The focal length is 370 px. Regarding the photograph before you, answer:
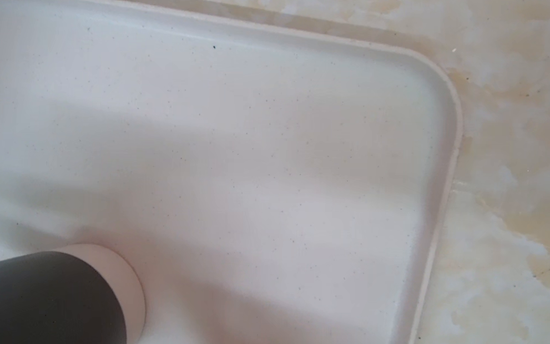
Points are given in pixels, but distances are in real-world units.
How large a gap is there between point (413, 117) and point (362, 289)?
8.5cm

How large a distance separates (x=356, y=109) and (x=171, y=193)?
10.6 centimetres

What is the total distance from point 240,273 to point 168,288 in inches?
1.64

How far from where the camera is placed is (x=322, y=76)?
0.194 meters

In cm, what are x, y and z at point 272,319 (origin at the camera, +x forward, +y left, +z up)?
(20.1, 0.2, -7.4)

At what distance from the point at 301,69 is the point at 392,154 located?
6.1 centimetres

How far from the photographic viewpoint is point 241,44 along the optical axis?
0.645 ft

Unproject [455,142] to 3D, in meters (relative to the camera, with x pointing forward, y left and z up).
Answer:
(0.188, -0.086, 0.013)

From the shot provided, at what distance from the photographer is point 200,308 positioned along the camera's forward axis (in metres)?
0.203

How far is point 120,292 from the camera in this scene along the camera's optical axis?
0.181 metres

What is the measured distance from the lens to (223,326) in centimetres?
20.3

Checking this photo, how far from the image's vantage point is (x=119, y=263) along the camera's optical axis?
7.79 inches

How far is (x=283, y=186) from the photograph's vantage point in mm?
198

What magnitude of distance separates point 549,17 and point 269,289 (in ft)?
0.602

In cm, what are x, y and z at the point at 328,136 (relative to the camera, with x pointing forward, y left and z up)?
(19.5, -2.7, 1.7)

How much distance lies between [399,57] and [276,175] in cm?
8.1

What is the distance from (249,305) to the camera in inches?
7.93

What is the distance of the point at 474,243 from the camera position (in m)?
0.194
